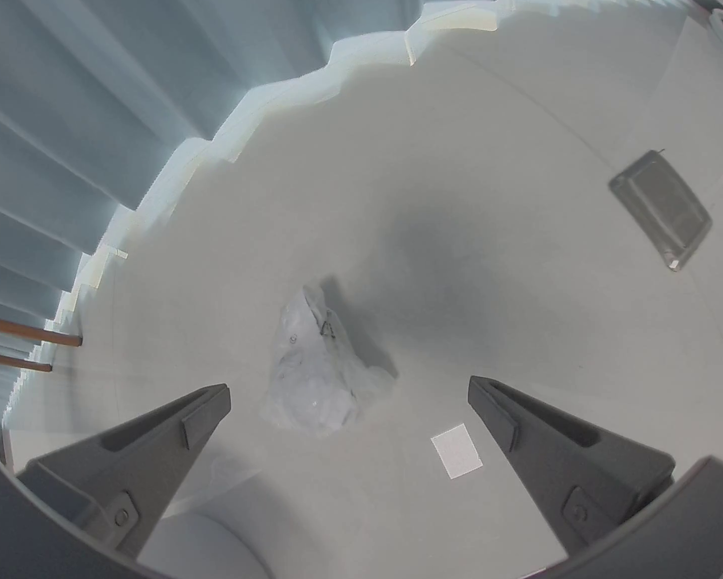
range to the spot at pixel (280,184)	33 centimetres
the spot at pixel (553,171) distance from viewpoint	22 centimetres
closest between the spot at pixel (283,72) and the spot at pixel (503,341)	The spot at pixel (503,341)
